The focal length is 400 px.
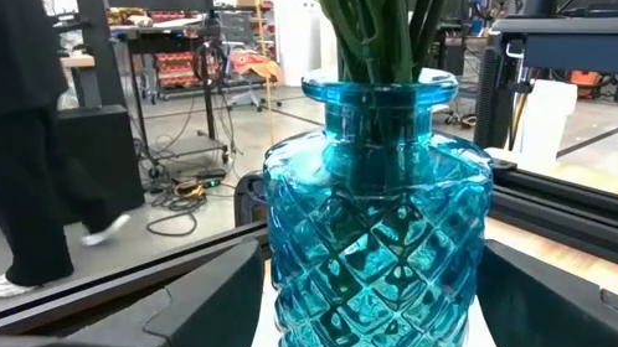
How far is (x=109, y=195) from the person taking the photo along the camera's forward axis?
2.277m

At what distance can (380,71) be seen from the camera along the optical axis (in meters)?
0.082

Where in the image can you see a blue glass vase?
(374,243)

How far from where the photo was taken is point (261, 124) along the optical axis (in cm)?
414.6

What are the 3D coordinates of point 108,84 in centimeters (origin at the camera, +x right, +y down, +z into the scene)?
(-128.8, -57.1, 267.8)

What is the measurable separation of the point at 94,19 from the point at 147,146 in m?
0.863

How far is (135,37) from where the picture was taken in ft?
8.608

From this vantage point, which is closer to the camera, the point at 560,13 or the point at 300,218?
the point at 300,218

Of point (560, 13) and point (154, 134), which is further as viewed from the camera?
point (154, 134)

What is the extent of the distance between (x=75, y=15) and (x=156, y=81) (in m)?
1.644

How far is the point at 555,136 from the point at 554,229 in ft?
8.974

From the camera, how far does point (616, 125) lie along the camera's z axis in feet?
12.354

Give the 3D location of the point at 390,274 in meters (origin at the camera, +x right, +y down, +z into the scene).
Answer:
(0.017, 0.021, 0.083)

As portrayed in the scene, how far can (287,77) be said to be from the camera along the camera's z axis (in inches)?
204.12

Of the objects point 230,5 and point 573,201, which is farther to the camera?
point 230,5

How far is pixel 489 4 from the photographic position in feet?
11.913

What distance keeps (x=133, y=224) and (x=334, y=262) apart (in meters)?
2.317

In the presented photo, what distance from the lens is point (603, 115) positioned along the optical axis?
4147 mm
